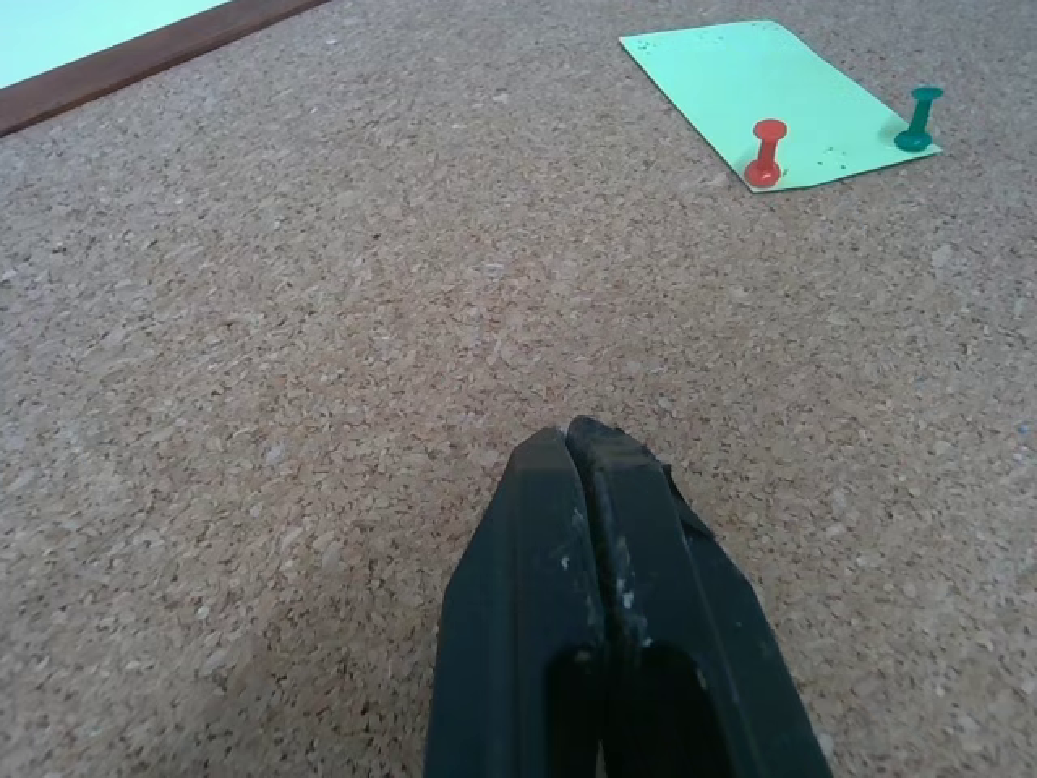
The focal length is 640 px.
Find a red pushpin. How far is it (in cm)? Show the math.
Location: (767, 149)
Edges: (760, 187), (770, 119)
Size in the image = √((770 - 760)² + (187 - 119)²) = 69 px
True size ≈ 1.4 cm
Distance = focal length · true size / size in the image = 640 · 1.4 / 69 = 13.0 cm
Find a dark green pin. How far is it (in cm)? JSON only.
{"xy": [921, 119], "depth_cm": 15.2}
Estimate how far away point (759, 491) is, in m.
0.103
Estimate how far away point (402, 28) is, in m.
0.189
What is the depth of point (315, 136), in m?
0.157
